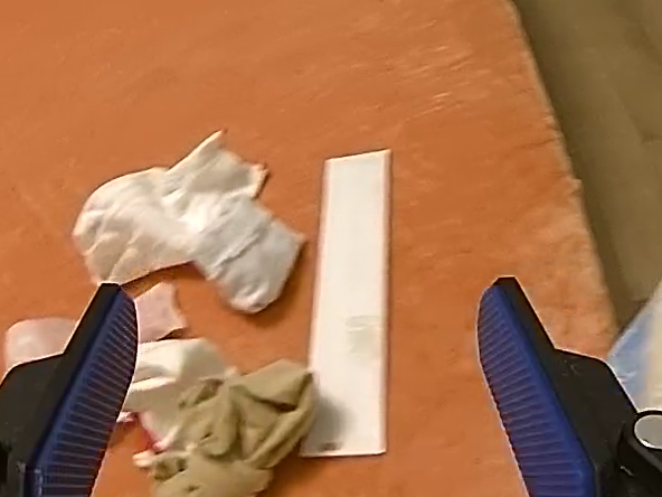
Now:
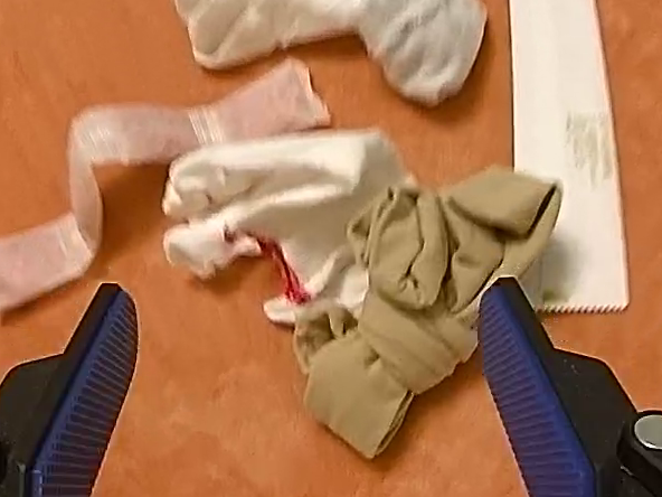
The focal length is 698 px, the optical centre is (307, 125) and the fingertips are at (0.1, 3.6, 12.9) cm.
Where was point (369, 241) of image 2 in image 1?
[186, 412]
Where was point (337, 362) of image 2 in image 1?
[170, 490]
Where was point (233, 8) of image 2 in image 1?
[115, 247]
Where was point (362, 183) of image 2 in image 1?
[184, 376]
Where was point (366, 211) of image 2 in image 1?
[186, 393]
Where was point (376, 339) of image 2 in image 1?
[194, 476]
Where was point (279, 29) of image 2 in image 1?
[149, 260]
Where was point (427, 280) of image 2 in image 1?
[222, 437]
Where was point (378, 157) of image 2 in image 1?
[199, 357]
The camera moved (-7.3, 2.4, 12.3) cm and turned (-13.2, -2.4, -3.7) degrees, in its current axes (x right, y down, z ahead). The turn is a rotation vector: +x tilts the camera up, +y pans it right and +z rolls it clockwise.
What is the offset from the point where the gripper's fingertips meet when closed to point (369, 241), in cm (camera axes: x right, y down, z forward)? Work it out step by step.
Same point in image 1: (186, 412)
Lens distortion: too large to triangulate
Estimated depth ≈ 22.3 cm
Right of the camera = (x - centre x) · depth / focal length = (369 - 307) · 22.3 / 698 = 2.0 cm
Down from the camera = (y - centre y) · depth / focal length = (241 - 125) · 22.3 / 698 = 3.7 cm
Offset = (right, down, depth) - fingertips = (2.0, 3.7, 22.3) - (0.1, 3.6, 12.9) = (1.9, 0.1, 9.4) cm
Between the fingers? no
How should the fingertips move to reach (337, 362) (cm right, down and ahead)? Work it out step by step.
Same point in image 1: (170, 490)
Lens distortion: too large to triangulate
Estimated depth ≈ 21.9 cm
Right of the camera ≈ 1.0 cm
Down from the camera ≈ 7.7 cm
Offset = (right, down, depth) - fingertips = (1.0, 7.7, 21.9) - (0.1, 3.6, 12.9) = (0.9, 4.1, 9.0) cm
Between the fingers? no
